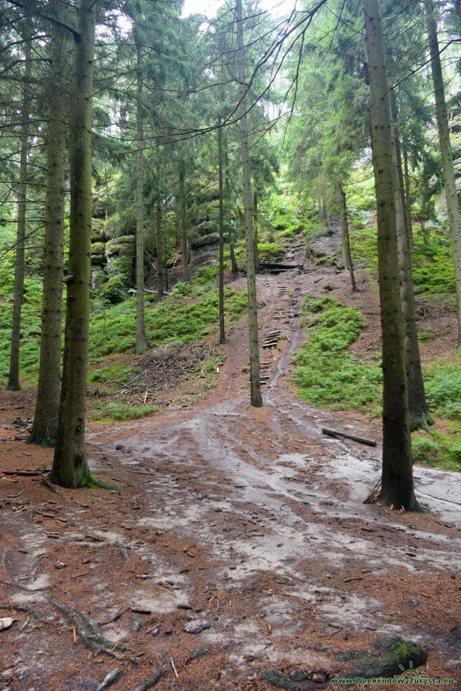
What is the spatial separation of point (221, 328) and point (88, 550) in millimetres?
14134

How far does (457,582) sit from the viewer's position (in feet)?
10.5

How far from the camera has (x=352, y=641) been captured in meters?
2.28

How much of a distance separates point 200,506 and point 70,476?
1953 mm

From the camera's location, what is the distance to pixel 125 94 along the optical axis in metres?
6.80

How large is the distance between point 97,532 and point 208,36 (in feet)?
28.3

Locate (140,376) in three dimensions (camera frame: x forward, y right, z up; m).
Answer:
(14.76, -3.75, -1.31)

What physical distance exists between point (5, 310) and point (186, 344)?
1377 cm

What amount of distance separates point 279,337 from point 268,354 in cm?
151

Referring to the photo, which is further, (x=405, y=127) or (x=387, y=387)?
(x=405, y=127)

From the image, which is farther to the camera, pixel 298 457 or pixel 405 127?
pixel 405 127

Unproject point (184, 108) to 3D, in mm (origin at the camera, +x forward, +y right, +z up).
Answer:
(9164, -1191, 6155)

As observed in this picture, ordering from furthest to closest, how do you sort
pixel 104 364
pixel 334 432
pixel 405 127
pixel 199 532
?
1. pixel 104 364
2. pixel 405 127
3. pixel 334 432
4. pixel 199 532

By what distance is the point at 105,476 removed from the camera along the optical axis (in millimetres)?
6035

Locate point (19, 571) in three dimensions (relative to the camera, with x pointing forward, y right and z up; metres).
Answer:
(2.86, -1.70, -1.83)

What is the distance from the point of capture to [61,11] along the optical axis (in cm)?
563

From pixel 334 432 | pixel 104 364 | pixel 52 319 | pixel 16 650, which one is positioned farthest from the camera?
pixel 104 364

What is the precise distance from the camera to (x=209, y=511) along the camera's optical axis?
15.8 feet

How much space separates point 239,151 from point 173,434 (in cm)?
1459

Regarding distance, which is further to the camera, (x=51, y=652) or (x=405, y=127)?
(x=405, y=127)

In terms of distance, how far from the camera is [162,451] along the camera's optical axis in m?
8.01

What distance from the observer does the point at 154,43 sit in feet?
23.0

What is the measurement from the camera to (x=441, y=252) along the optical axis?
2069 cm
